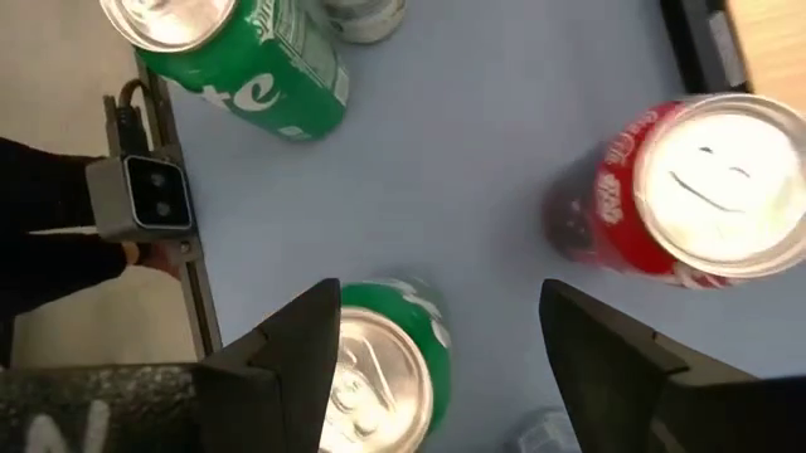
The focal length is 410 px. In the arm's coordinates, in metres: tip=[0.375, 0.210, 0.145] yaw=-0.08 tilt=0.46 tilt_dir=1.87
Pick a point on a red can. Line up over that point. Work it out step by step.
Red can: pixel (705, 189)
Spot straight below the gripper: (467, 275)
Error right in the picture ≈ 0.072 m
Error up in the picture ≈ 0.030 m
Picture right, in the arm's axes = (cos(yaw), sin(yaw)) = (cos(-0.08), sin(-0.08)) = (0.997, -0.080)
Picture up, in the arm's axes = (-sin(yaw), cos(yaw)) = (0.080, 0.997)
Move = error right · picture right + error up · picture up = 0.072 · (0.997, -0.080) + 0.030 · (0.080, 0.997) = (0.074, 0.024) m
New position = tip + move = (0.375, 0.210) + (0.074, 0.024) = (0.449, 0.234) m
Distance to move = √(0.074² + 0.024²) = 0.078 m
Already lined up (within 0.02 m)? 0.078 ≥ 0.02, so no
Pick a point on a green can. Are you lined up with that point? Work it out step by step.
Green can: pixel (378, 371)
Spot straight below the gripper: (467, 275)
Error right in the picture ≈ -0.022 m
Error up in the picture ≈ -0.025 m
Picture right, in the arm's axes = (cos(yaw), sin(yaw)) = (cos(-0.08), sin(-0.08)) = (0.997, -0.080)
Picture up, in the arm's axes = (-sin(yaw), cos(yaw)) = (0.080, 0.997)
Move = error right · picture right + error up · picture up = -0.022 · (0.997, -0.080) + (-0.025) · (0.080, 0.997) = (-0.024, -0.023) m
New position = tip + move = (0.375, 0.210) + (-0.024, -0.023) = (0.351, 0.187) m
Distance to move = √((-0.024)² + (-0.023)²) = 0.033 m
Lined up (within 0.02 m)? 0.033 ≥ 0.02, so no
